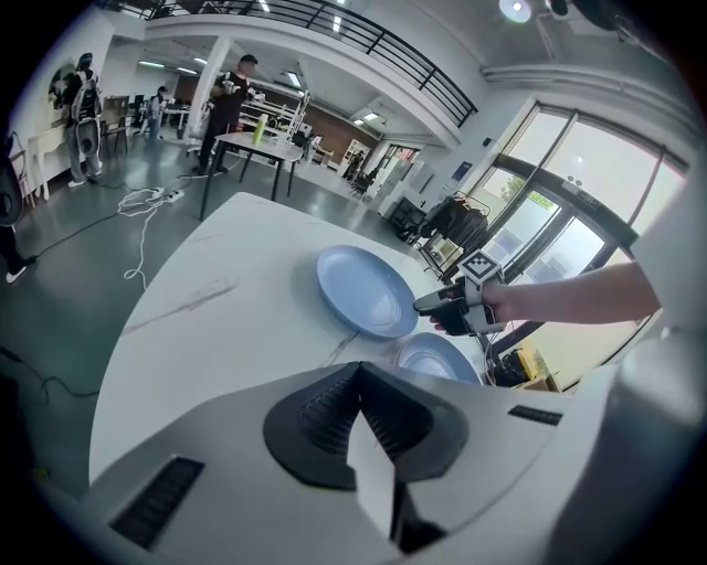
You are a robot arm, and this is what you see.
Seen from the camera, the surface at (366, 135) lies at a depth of 4.66 m.
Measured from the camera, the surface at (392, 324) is 0.34 m away.
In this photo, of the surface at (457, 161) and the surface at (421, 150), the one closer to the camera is the surface at (457, 161).
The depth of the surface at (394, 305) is 0.40 m.
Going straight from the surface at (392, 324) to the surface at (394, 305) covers 0.07 m.
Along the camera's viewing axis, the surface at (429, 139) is 3.60 m out.
